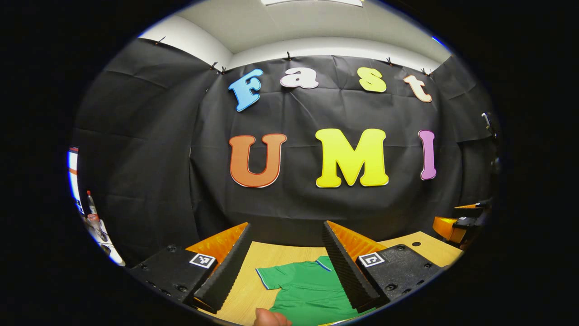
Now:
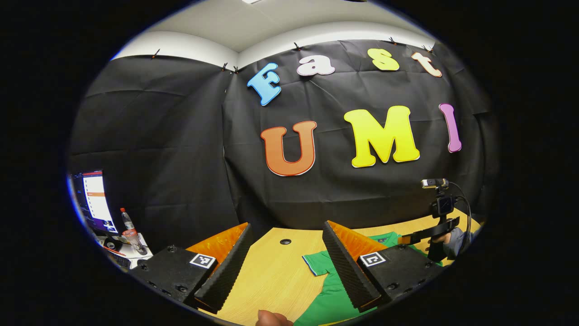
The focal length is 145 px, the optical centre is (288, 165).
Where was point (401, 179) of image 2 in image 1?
[366, 203]
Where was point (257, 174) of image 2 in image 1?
[219, 180]
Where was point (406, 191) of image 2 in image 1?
[370, 215]
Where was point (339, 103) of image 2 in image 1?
[313, 120]
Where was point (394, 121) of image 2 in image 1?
[367, 144]
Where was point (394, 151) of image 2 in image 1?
[362, 174]
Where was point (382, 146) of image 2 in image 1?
[350, 168]
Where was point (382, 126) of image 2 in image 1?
[354, 148]
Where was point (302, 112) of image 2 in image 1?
[275, 123]
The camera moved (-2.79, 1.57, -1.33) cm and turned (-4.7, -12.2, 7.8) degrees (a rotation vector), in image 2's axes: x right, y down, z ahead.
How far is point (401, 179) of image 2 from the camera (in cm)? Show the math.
In image 1: (366, 203)
Lens distortion: too large to triangulate
Depth by eye: about 49.0 cm
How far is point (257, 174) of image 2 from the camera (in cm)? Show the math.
In image 1: (219, 180)
Lens distortion: too large to triangulate
Depth by eye: about 74.7 cm
